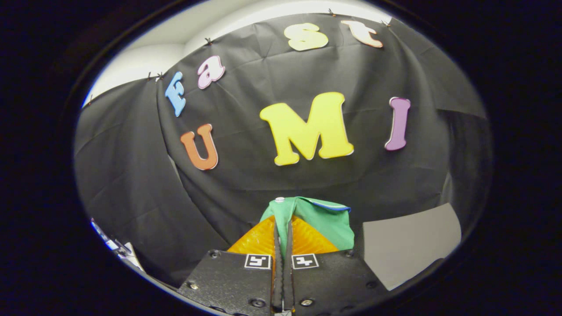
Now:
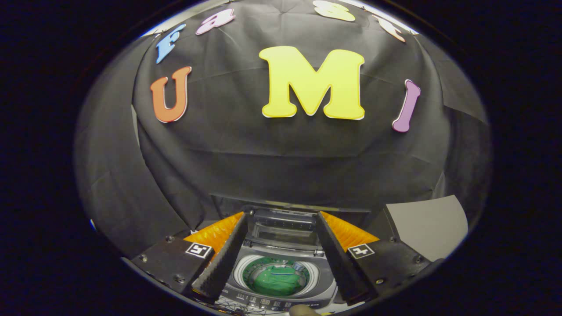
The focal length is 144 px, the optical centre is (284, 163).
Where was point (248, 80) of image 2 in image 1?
[258, 137]
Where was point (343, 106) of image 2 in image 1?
[334, 147]
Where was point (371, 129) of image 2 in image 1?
[365, 156]
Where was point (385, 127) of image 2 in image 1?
[378, 150]
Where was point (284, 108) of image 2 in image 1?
[290, 157]
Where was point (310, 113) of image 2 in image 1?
[309, 158]
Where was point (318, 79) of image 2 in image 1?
[309, 129]
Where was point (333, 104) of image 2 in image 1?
[326, 147]
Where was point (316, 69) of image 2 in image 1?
[306, 121]
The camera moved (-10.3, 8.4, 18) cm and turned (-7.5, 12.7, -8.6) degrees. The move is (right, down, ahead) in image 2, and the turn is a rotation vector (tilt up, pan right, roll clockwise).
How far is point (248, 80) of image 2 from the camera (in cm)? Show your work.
Same point in image 1: (258, 137)
Lens distortion: too large to triangulate
Depth by eye ~ 40.2 cm
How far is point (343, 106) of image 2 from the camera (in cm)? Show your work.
Same point in image 1: (334, 147)
Lens distortion: too large to triangulate
Depth by eye ~ 42.3 cm
